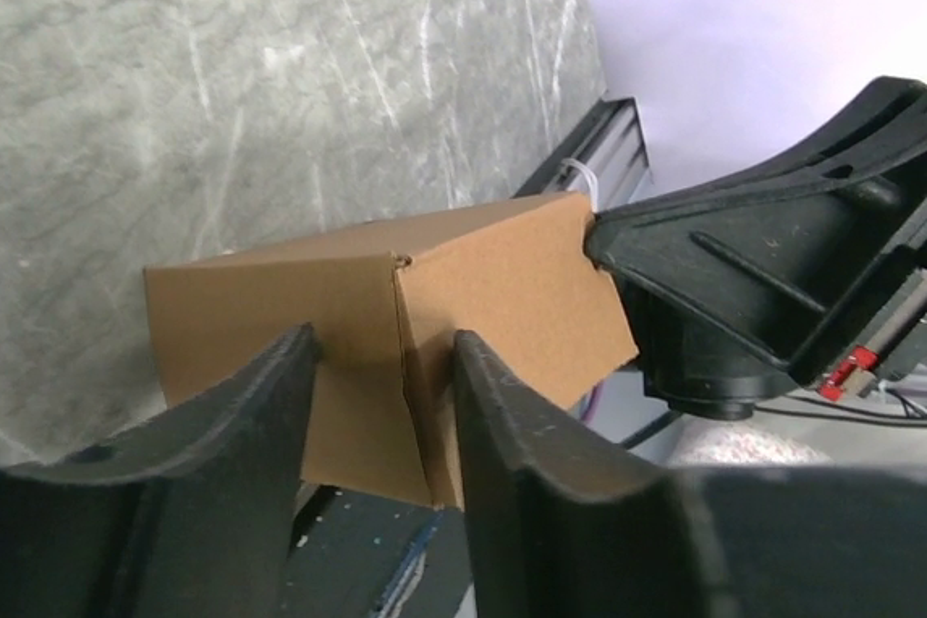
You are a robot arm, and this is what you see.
Euclidean distance, fingertips → the brown box located at <385, 290> in inches?
=> 0.6
